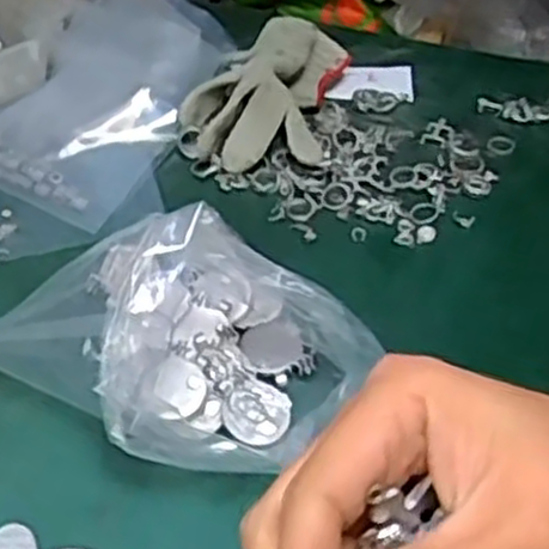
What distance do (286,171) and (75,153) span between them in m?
0.16

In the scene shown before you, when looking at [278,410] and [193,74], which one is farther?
[193,74]

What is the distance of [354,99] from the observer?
766 millimetres

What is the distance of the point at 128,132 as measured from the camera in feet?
2.29

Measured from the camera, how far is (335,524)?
0.20m

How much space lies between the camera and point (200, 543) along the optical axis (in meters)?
0.47

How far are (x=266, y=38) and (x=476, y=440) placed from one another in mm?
611

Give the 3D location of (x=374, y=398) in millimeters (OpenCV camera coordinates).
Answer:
(24, 29, 220)

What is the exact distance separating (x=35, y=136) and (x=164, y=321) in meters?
0.23

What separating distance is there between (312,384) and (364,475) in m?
0.33

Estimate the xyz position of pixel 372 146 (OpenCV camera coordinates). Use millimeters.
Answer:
(78, -102, 713)

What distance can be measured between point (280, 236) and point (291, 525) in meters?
0.45

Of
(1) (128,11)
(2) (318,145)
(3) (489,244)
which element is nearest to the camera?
(3) (489,244)

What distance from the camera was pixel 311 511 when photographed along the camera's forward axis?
20.4 centimetres

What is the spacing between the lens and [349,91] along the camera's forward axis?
30.52 inches

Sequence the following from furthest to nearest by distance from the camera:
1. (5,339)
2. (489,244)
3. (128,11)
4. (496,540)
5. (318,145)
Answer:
1. (128,11)
2. (318,145)
3. (489,244)
4. (5,339)
5. (496,540)

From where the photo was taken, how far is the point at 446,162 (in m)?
0.69

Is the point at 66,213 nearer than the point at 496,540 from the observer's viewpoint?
No

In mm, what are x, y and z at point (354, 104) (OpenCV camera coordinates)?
(68, -145, 762)

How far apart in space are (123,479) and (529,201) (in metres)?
0.36

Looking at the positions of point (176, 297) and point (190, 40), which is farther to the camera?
point (190, 40)

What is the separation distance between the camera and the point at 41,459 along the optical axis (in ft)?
1.70

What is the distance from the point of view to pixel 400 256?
2.078 ft
